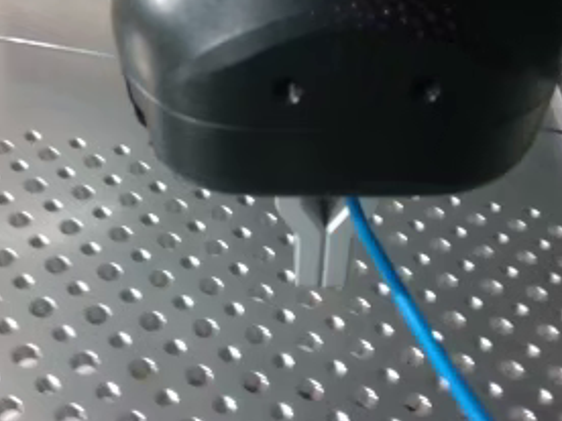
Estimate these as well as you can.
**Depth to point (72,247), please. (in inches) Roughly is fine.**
About 10 inches from the camera.

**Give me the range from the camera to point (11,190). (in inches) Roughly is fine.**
Close to 10 inches.

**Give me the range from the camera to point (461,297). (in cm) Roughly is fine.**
Point (461,297) sits about 26 centimeters away.

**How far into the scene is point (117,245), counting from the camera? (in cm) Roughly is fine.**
The camera is 25 centimeters from point (117,245).

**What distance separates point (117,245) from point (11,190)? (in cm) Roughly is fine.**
The distance is about 5 centimeters.

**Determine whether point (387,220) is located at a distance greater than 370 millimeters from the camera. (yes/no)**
no

